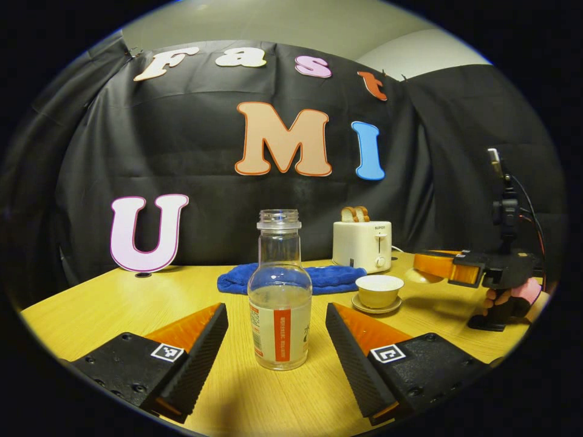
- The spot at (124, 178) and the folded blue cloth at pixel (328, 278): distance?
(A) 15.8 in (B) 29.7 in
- (B)
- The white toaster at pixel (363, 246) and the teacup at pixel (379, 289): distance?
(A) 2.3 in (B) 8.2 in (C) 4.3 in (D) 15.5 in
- (B)
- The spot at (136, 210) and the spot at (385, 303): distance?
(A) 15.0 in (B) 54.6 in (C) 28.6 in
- (C)
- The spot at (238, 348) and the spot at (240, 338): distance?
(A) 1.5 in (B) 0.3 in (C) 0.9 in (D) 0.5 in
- (C)
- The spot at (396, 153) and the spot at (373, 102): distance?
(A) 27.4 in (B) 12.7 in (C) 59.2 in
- (B)
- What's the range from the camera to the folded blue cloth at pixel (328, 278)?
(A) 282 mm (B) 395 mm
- (B)
